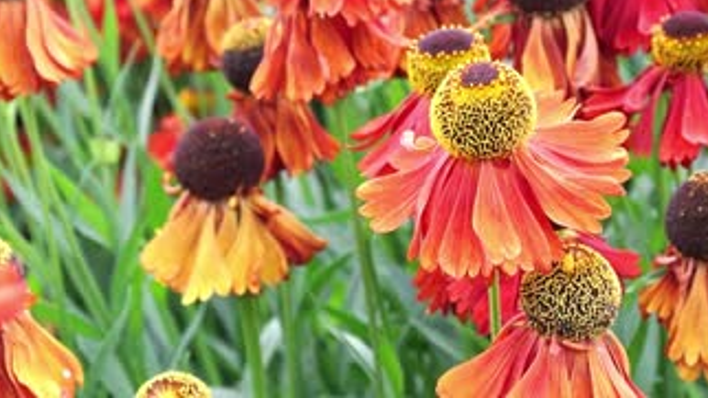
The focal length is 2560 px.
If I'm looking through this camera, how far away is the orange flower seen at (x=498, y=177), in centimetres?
It's about 46.4 centimetres away.

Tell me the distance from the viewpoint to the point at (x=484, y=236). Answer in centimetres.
Looks like 44.9 centimetres.

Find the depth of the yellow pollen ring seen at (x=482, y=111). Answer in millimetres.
Somewhere near 461 millimetres.

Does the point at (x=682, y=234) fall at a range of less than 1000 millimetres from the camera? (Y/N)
Y

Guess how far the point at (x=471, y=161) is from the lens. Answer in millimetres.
467 millimetres or so.

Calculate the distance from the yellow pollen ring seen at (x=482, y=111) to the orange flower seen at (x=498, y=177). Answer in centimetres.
Best guess: 1.3 centimetres.

